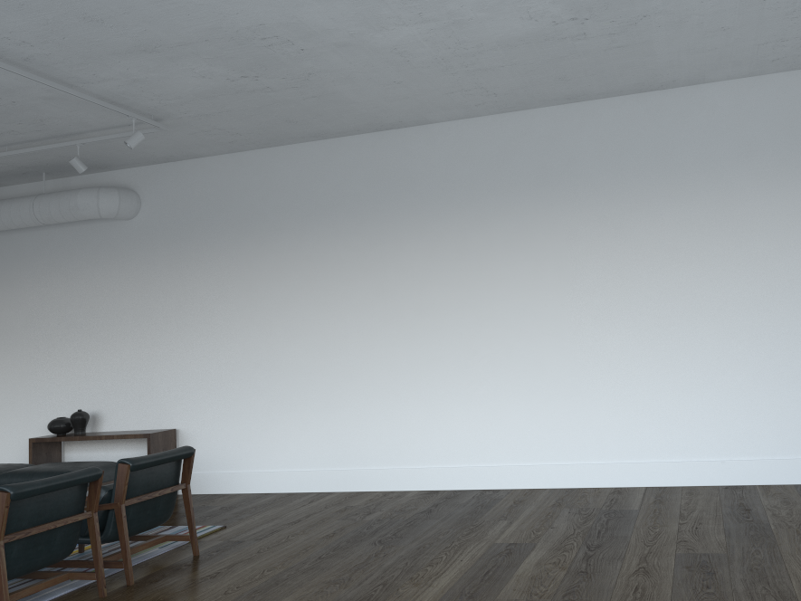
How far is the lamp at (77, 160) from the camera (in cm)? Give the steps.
Edge pixels: (76, 145), (86, 170)
True span ~ 22.5 cm
Span in the image = sqrt((86 - 76)**2 + (170 - 145)**2) = 27 px
Focal length ~ 800 px
Distance from the camera = focal length * true span / span in the image = 800 * 22.5 / 27 = 666.7 cm
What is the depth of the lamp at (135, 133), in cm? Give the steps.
Edge pixels: (135, 119), (126, 146)
True span ~ 22.2 cm
Span in the image = sqrt((135 - 126)**2 + (146 - 119)**2) = 28 px
Distance from the camera = focal length * true span / span in the image = 800 * 22.2 / 28 = 634.3 cm
